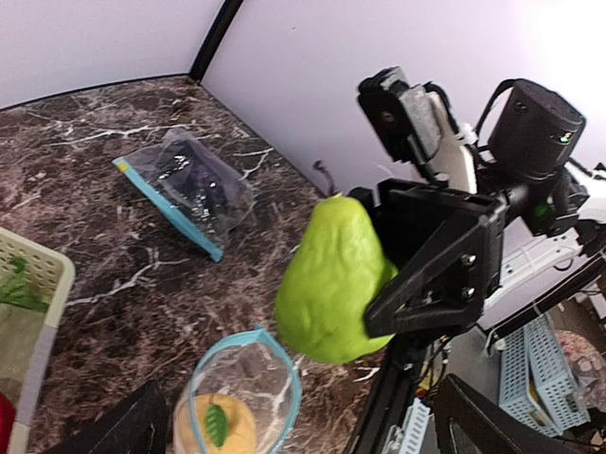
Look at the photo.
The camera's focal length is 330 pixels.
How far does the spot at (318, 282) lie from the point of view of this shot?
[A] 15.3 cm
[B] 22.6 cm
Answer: A
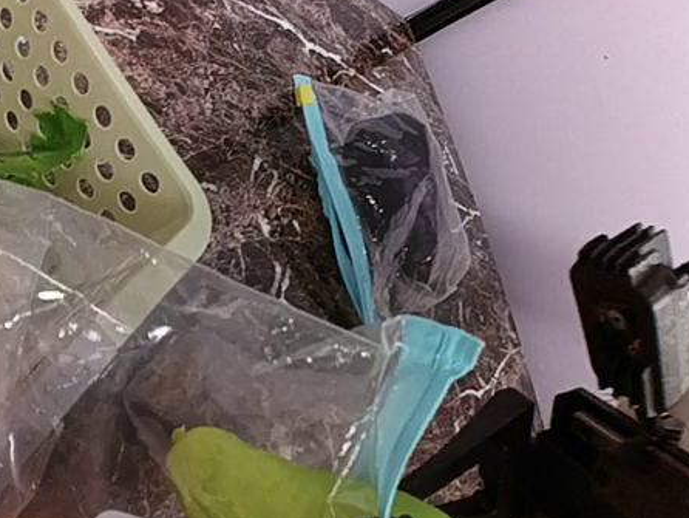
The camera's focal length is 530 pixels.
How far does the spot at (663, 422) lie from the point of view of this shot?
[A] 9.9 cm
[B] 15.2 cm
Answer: B
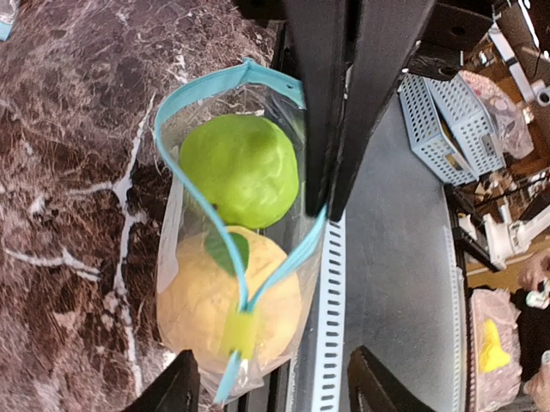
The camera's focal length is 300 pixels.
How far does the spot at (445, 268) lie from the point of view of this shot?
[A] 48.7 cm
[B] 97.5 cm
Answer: A
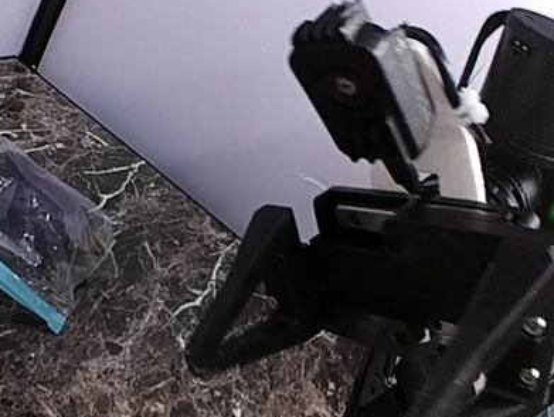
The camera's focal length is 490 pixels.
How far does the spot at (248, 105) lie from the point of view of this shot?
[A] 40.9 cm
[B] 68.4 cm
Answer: B
